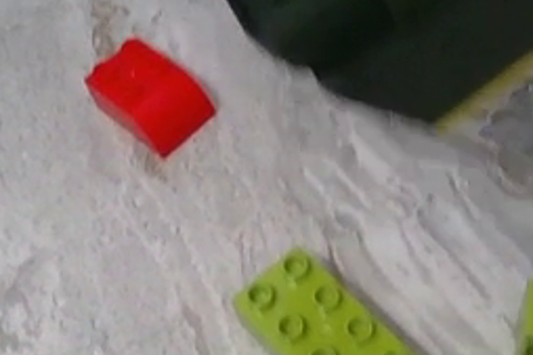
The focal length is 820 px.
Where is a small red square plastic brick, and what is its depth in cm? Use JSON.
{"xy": [139, 87], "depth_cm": 34.5}
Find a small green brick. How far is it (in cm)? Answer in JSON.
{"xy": [334, 347], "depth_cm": 26.9}
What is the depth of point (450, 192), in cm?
31.4
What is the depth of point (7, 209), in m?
0.347
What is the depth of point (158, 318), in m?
0.307
